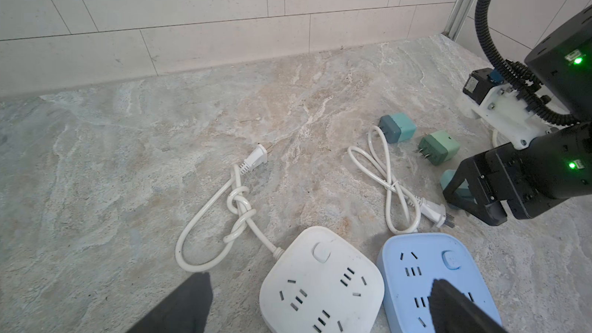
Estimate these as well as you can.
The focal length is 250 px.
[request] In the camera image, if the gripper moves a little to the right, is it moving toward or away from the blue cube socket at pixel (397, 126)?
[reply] toward
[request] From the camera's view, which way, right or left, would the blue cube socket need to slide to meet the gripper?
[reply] left
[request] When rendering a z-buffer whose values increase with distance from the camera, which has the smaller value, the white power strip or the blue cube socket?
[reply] the white power strip
